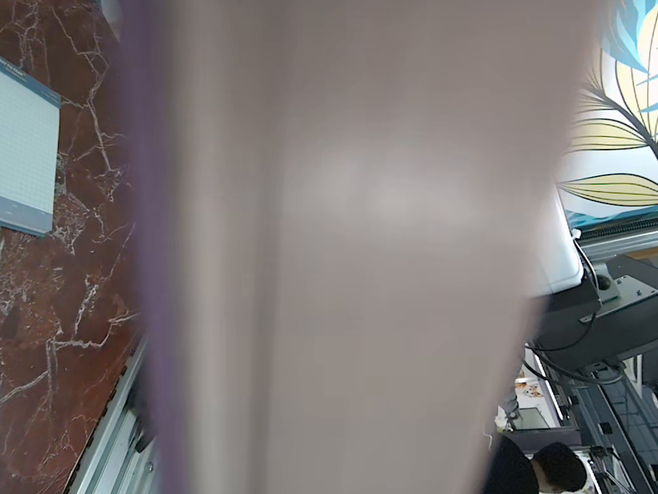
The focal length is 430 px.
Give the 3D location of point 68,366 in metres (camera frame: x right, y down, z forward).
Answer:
(-0.252, 0.108, 0.392)

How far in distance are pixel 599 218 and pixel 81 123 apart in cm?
81.6

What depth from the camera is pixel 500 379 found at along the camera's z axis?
7.0 centimetres

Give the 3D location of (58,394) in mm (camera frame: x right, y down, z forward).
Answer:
(-250, 127, 375)

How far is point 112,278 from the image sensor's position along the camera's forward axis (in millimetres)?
470

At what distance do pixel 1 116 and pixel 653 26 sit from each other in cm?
78.2

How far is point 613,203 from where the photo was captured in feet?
2.583

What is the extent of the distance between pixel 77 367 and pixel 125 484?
12.6 cm

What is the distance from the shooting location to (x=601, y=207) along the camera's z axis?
792 mm

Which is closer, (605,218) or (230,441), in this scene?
(230,441)

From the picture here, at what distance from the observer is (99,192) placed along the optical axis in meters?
0.473

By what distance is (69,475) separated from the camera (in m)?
0.374

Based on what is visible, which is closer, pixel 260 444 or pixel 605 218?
pixel 260 444

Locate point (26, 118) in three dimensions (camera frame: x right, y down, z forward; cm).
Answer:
(-29.5, -11.7, 37.1)

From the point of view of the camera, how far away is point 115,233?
48.6 cm

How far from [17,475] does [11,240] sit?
0.595ft

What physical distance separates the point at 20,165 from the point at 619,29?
742 millimetres

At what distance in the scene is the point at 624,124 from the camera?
69.8 centimetres

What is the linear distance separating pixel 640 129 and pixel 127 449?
0.801 m

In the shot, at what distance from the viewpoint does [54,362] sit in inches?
14.80

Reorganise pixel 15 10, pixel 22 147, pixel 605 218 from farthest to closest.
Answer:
pixel 605 218
pixel 15 10
pixel 22 147

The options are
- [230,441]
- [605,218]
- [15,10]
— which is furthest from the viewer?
[605,218]
